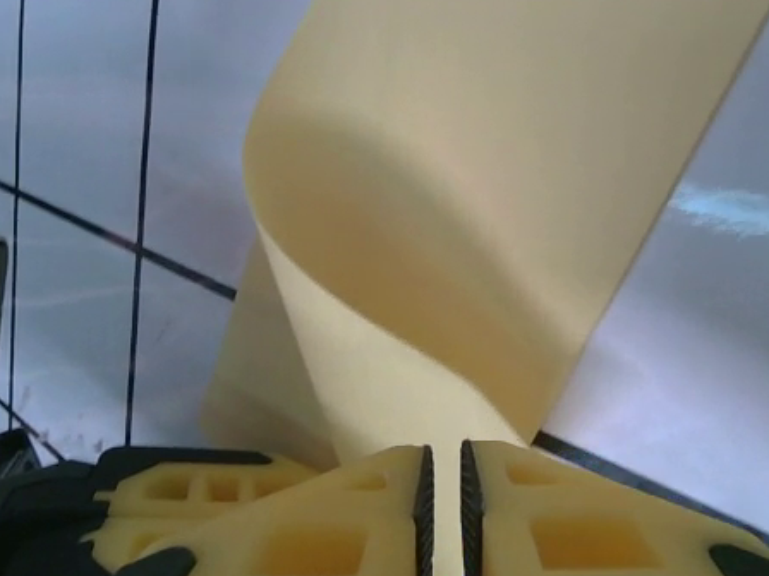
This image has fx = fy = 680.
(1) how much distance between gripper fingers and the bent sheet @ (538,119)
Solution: 69 millimeters.
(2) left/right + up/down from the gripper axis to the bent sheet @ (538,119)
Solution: Right: 18 millimeters, then up: 33 millimeters.
